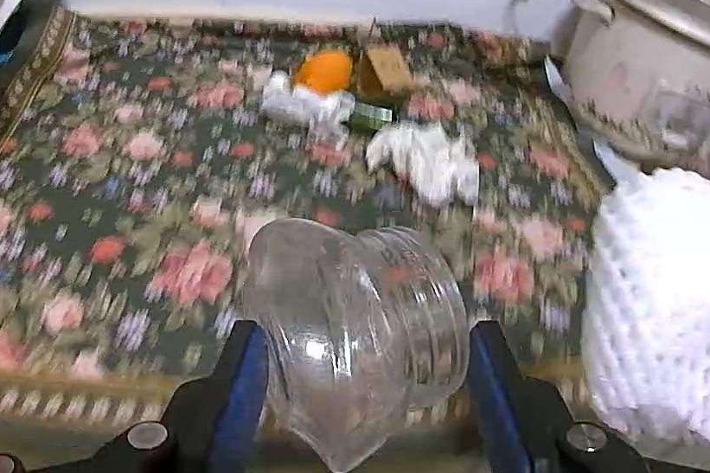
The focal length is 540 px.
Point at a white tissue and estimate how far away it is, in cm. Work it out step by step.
Position in the image: (442, 169)
Edges: (378, 132), (477, 188)
Size in the image = sqrt((477 - 378)^2 + (188 - 132)^2) = 114 px
Real size ≈ 10.8 cm
Depth = focal length * real size / size in the image = 540 * 10.8 / 114 = 51.2 cm
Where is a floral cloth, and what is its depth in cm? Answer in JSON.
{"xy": [72, 274], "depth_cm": 36.6}
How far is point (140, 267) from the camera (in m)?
0.387
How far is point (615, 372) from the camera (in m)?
0.164
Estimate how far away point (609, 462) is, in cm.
6.7
